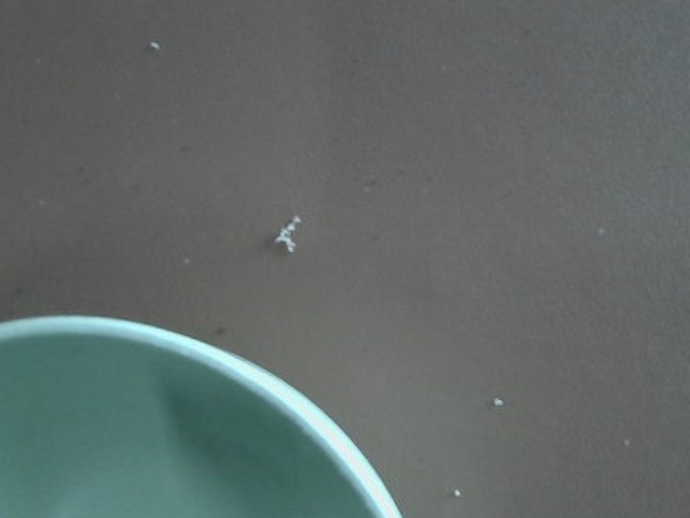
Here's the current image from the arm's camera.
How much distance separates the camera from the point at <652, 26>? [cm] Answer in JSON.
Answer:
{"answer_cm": 16.5}
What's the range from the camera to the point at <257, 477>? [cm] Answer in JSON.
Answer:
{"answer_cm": 16.8}
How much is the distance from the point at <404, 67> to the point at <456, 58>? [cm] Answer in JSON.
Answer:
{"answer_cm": 1.3}
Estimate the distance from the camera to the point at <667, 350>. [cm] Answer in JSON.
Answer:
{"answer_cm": 16.2}
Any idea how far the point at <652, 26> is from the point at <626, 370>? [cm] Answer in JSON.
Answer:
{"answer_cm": 8.1}
